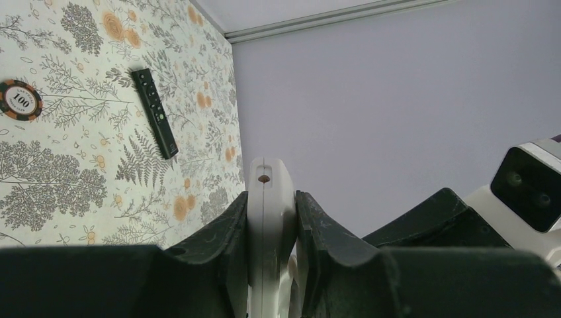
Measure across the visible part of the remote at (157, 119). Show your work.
True span ~ 14.9 cm
Endpoints: (139, 70), (172, 156)
Apparent span = sqrt((172 - 139)**2 + (156 - 70)**2) = 92 px
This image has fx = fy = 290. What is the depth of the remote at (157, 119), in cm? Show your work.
Distance = focal length * true span / apparent span = 290 * 14.9 / 92 = 47.0 cm
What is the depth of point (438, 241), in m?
0.184
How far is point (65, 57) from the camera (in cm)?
33.3
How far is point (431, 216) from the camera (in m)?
0.181
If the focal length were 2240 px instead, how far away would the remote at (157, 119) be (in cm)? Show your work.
Distance = focal length * true span / apparent span = 2240 * 14.9 / 92 = 362.8 cm
